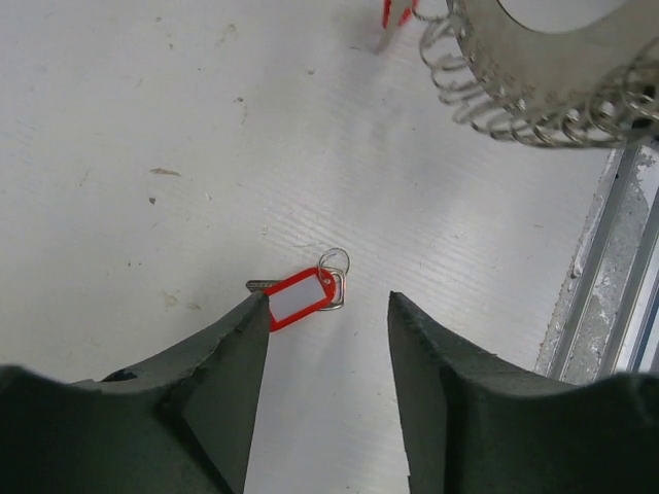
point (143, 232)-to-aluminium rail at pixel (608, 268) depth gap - 34 mm
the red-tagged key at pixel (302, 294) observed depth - 216 mm
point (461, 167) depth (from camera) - 233 mm
